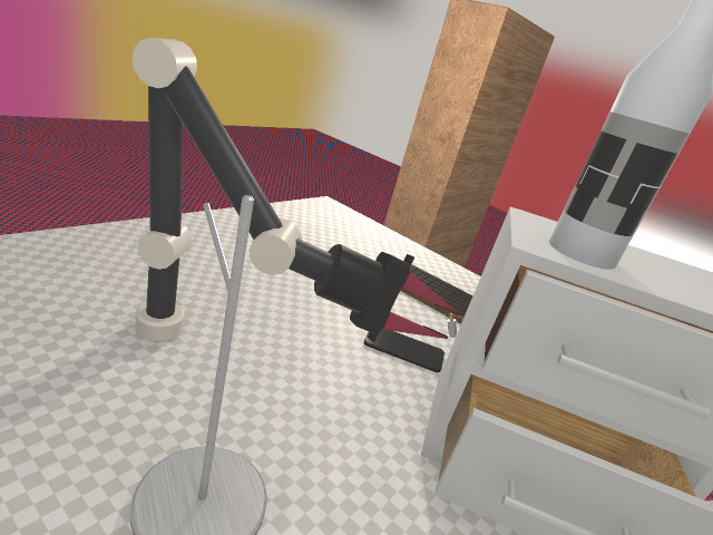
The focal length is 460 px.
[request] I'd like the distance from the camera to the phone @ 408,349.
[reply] Approx. 32.5 inches.
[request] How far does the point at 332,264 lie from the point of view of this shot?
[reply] Approx. 22.8 inches.
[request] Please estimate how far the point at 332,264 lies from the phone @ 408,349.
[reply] Approx. 12.4 inches.
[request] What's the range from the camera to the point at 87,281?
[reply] Approx. 30.8 inches.
